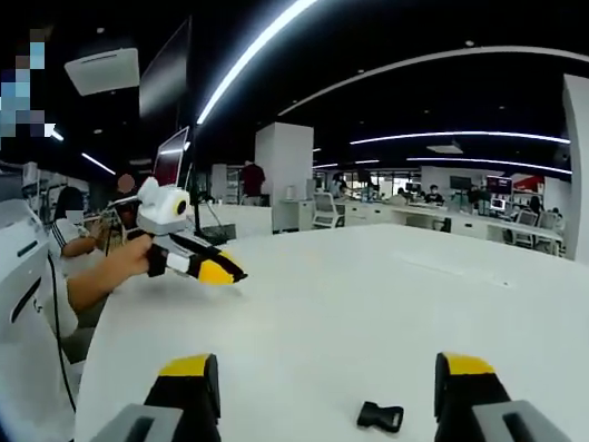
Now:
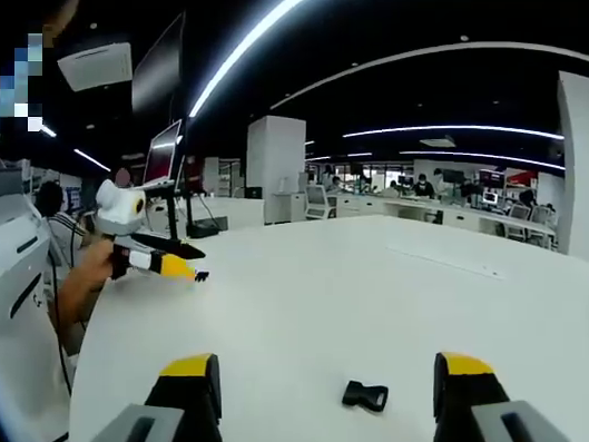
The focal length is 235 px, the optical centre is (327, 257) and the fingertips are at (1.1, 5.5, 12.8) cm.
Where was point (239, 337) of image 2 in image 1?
[247, 350]
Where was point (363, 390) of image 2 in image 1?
[378, 410]
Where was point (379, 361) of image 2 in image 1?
[389, 379]
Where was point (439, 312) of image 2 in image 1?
[448, 325]
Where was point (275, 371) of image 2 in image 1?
[286, 388]
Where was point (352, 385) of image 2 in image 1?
[367, 406]
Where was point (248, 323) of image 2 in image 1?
[257, 336]
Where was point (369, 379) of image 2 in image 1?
[383, 400]
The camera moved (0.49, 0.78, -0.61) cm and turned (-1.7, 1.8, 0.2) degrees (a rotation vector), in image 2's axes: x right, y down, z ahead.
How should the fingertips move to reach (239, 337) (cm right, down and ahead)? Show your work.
Same point in image 1: (247, 350)
Lens distortion: too large to triangulate
Depth by eye: about 20.8 cm
Right of the camera: about -8.5 cm
Down from the camera: about 7.8 cm
Offset = (right, down, depth) - fingertips = (-8.5, 7.8, 20.8) - (1.1, 5.5, 12.8) = (-9.6, 2.3, 8.0) cm
If I closed now, would that point be between the fingertips? no
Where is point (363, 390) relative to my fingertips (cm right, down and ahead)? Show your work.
Same point in image 1: (378, 410)
Lens distortion: too large to triangulate
Depth by eye: about 14.5 cm
Right of the camera: about 2.5 cm
Down from the camera: about 9.3 cm
Offset = (right, down, depth) - fingertips = (2.5, 9.3, 14.5) - (1.1, 5.5, 12.8) = (1.4, 3.8, 1.7) cm
If I closed now, would that point be between the fingertips? no
